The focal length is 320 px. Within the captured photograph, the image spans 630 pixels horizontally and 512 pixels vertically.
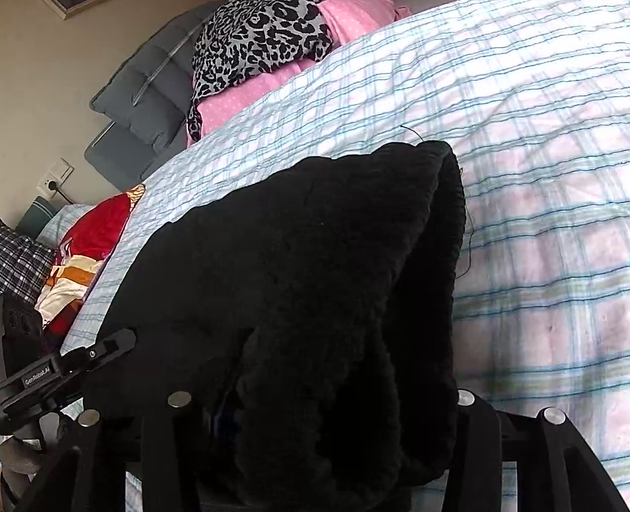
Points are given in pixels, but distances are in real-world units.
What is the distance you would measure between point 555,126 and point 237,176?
356mm

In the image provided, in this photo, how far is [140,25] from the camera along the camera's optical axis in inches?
55.44

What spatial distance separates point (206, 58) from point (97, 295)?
783 mm

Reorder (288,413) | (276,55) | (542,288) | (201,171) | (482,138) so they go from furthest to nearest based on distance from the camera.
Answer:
(276,55) > (201,171) > (482,138) > (542,288) > (288,413)

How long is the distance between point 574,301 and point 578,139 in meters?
0.10

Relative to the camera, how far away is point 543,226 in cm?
11.7

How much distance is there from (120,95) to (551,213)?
144.6 cm

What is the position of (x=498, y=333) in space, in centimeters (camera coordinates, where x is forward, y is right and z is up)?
(10.8, 7.1, -3.0)

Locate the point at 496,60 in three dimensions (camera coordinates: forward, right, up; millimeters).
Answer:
(204, 156, 169)

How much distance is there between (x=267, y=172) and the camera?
34.8cm

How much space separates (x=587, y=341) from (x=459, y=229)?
0.07 m

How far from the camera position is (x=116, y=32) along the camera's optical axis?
126.1cm

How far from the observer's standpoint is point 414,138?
22.1 centimetres

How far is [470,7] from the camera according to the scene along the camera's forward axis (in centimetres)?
26.3

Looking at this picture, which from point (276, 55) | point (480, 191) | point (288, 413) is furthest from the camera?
point (276, 55)

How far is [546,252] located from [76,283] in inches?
28.89

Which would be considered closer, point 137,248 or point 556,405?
point 556,405

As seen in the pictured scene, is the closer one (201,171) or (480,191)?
(480,191)

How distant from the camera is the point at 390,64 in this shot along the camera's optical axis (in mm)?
303

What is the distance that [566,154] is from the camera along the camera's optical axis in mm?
125

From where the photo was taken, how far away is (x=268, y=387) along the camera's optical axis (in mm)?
65

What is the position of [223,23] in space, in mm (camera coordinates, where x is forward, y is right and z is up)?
(861, -320, 803)
